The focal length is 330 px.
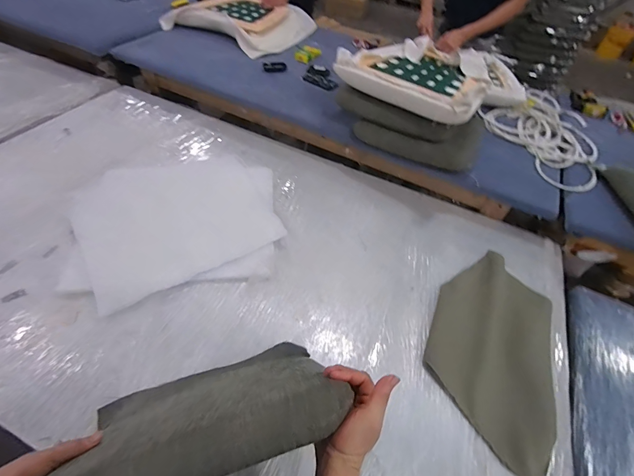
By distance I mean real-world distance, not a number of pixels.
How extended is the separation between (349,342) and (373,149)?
77.9 cm

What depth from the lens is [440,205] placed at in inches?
49.19

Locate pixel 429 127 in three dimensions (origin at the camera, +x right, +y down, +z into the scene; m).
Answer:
(0.370, -0.364, 1.092)

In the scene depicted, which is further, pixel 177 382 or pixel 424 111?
pixel 424 111

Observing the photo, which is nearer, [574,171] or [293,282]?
[293,282]

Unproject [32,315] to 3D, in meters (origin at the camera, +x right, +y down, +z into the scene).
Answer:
(-0.725, 0.198, 0.842)

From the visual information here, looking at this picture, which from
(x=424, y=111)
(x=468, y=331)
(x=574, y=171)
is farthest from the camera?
(x=574, y=171)

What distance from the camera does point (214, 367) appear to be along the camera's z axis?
0.790 meters

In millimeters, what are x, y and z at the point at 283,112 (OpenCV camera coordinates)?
(-153, -568, 1502)

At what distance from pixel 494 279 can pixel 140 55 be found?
5.948 feet

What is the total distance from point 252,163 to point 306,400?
1033 millimetres

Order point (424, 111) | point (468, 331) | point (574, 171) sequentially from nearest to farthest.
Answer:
point (468, 331), point (424, 111), point (574, 171)

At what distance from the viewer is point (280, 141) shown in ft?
4.908

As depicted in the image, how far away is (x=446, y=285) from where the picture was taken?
100.6cm

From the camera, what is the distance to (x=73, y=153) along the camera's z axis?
1.259 metres

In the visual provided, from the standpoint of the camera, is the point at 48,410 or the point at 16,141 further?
the point at 16,141

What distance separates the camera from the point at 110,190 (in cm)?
113.4

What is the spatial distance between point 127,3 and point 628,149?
8.906ft

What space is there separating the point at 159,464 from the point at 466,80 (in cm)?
138.3

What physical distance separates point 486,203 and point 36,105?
1902 mm

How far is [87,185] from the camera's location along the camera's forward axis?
45.47 inches

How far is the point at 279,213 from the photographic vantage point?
1152 millimetres

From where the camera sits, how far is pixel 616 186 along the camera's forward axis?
3.783 ft
